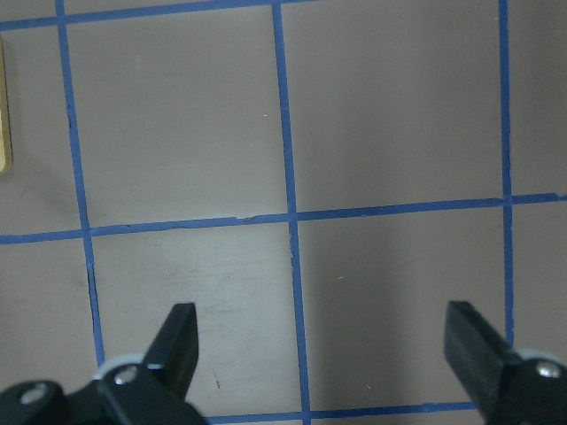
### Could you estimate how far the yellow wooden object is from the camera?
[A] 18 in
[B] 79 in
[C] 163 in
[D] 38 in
A

